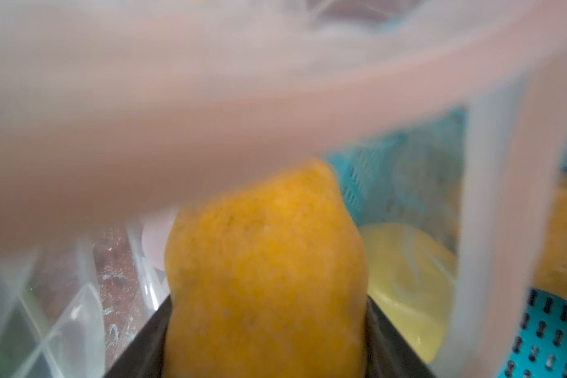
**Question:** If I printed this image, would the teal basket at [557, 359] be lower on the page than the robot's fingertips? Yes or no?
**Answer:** Yes.

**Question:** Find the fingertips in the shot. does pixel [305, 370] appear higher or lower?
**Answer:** Pixel [305, 370] is lower in the shot.

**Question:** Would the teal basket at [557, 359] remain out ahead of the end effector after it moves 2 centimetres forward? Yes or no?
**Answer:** Yes.

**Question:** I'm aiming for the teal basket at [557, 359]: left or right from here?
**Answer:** Right, no doubt.

